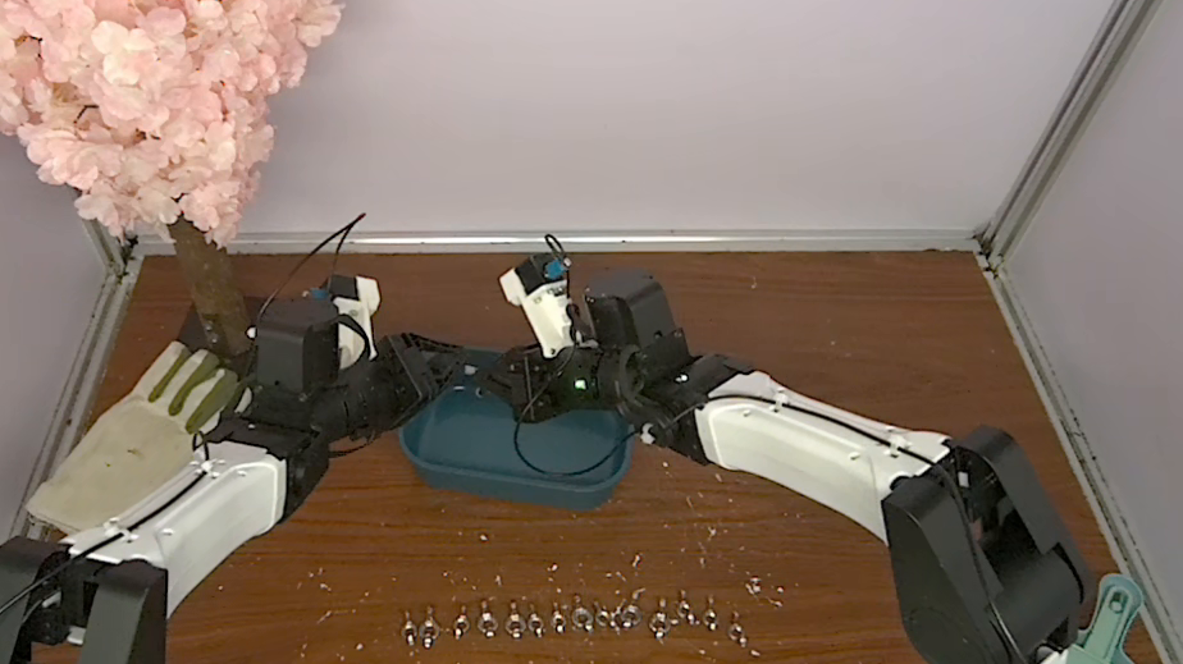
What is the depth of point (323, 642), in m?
0.90
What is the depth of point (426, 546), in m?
0.96
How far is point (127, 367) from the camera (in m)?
1.11
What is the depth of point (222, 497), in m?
0.59
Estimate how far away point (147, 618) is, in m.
0.47
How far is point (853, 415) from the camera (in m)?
0.61
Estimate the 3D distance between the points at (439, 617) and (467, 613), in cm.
2.9
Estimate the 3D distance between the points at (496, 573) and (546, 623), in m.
0.07
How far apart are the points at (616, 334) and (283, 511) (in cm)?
29.1
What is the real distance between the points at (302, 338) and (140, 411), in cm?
46.3
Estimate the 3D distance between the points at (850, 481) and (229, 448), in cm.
41.9
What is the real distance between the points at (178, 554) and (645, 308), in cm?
38.7
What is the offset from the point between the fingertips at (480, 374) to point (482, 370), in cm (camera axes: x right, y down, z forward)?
0.1, -0.4, -1.0
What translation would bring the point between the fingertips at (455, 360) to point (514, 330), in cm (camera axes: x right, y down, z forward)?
5.6, -2.9, -5.0
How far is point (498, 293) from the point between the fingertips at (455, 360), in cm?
8.6
